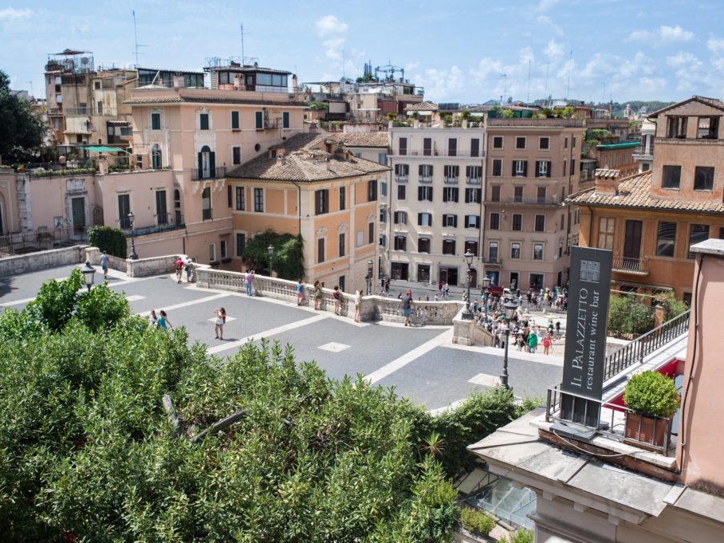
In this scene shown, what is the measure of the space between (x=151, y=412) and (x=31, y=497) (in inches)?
93.9

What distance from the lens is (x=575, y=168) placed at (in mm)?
64145

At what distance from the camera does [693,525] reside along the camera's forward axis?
25.4 feet

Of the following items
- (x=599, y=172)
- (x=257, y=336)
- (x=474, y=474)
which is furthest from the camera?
(x=599, y=172)

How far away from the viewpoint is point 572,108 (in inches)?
2607

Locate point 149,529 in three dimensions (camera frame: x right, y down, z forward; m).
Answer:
(-2.94, 3.58, 9.90)

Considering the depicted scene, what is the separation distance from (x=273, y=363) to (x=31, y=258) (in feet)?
79.7

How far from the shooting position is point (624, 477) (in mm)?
8181

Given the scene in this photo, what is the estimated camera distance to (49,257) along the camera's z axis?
3509 centimetres

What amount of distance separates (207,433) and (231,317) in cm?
1769

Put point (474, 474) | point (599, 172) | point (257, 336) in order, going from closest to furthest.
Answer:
point (474, 474) → point (257, 336) → point (599, 172)

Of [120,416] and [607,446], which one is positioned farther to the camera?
[120,416]

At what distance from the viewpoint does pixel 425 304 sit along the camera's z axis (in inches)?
1130

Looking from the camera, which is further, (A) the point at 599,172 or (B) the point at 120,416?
(A) the point at 599,172

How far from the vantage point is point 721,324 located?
775 cm

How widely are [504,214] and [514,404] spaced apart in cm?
4530

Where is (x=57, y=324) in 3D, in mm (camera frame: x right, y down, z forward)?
(-8127, 1427, 19050)

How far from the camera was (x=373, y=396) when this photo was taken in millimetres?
13595

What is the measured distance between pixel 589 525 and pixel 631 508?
0.74m

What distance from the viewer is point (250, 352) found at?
14654mm

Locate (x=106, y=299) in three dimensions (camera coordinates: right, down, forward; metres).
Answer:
(-6.94, 0.76, 19.39)

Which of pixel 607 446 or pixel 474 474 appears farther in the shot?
pixel 474 474

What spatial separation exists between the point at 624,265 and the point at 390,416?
2186 centimetres
